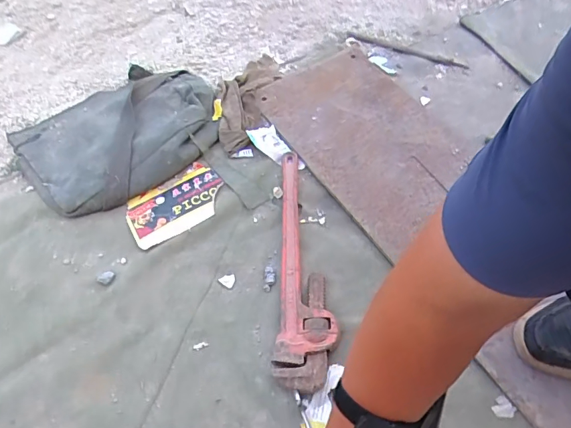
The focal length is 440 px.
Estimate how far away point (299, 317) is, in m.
0.648
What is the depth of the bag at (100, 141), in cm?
82.9
